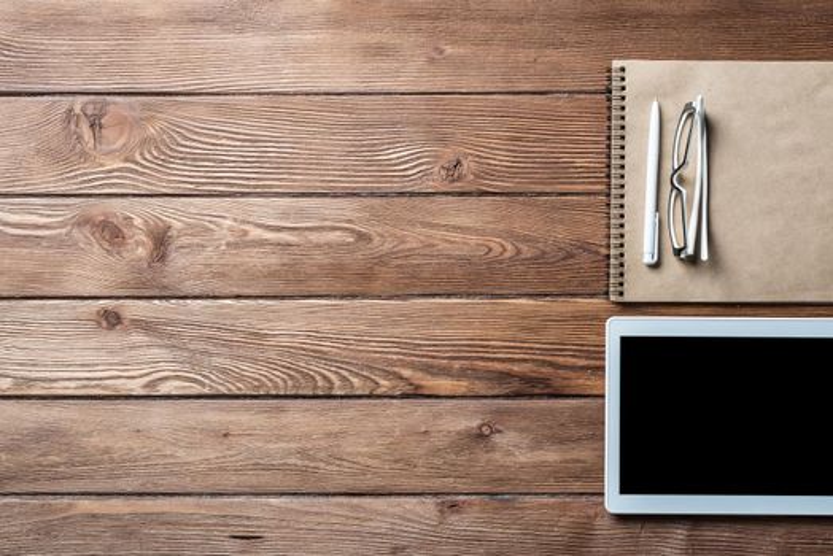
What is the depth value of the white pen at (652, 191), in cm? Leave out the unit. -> 111
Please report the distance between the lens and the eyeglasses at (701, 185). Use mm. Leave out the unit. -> 1108
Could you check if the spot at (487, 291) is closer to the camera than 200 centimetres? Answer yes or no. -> yes
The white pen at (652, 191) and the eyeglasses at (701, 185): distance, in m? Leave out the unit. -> 0.04
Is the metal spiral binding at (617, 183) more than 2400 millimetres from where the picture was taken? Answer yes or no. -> no
